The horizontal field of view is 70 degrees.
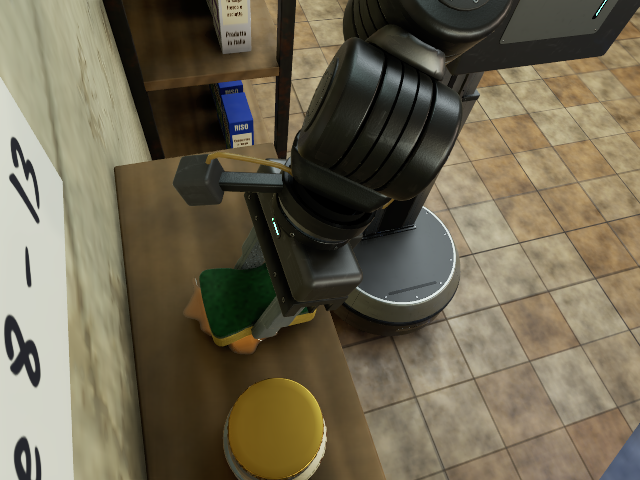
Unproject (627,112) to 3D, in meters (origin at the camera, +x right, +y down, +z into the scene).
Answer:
(1.793, -0.743, 2.673)

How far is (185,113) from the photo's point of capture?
1354 mm

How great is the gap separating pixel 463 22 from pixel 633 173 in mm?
2703

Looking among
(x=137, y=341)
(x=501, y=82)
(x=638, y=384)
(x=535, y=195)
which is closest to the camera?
(x=137, y=341)

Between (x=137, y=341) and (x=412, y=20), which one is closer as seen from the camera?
(x=412, y=20)

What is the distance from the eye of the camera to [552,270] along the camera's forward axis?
2043mm

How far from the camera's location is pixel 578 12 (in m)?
0.804

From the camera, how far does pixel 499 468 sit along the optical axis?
1.591 metres

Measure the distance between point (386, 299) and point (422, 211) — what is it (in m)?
0.425

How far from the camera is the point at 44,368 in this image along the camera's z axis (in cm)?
20.0

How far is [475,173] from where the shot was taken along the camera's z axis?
7.541 ft

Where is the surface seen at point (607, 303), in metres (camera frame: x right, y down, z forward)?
(1.244, 0.275, 1.983)

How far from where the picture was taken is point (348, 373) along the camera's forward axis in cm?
40.8

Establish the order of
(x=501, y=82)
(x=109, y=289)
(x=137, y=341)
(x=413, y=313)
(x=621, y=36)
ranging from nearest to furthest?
(x=109, y=289), (x=137, y=341), (x=413, y=313), (x=501, y=82), (x=621, y=36)

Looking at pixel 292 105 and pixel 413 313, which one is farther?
pixel 292 105

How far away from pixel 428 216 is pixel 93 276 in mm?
1601

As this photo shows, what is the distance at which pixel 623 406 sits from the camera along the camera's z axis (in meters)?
1.752

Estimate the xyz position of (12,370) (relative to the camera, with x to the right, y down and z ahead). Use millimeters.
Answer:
(-114, 49, 170)

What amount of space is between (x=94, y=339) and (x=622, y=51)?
3.667 meters

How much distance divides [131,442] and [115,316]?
0.096 meters

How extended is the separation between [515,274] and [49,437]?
2.065 meters

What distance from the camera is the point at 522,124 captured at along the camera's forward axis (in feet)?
8.282

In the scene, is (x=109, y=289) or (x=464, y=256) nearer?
(x=109, y=289)
